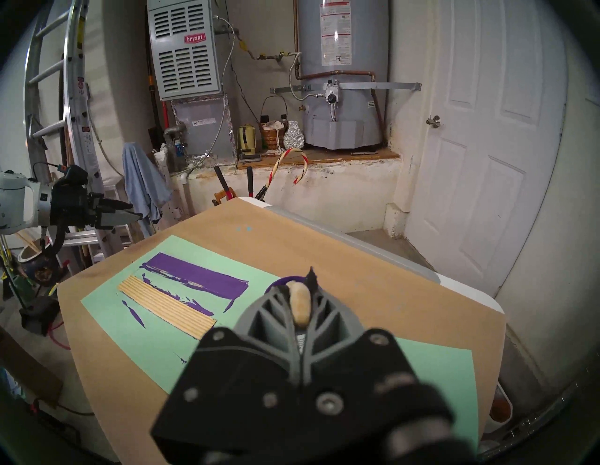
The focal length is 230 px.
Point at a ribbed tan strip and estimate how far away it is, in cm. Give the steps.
Location: (186, 318)
Edge pixels: (159, 317), (170, 296)
Apparent size = √((170 - 159)² + (317 - 296)²) = 24 px
Actual size ≈ 3.4 cm
Distance from the camera = focal length · actual size / apparent size = 230 · 3.4 / 24 = 32.6 cm
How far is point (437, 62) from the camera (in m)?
1.077
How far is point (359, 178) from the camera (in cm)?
158.7
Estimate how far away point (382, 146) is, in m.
1.741
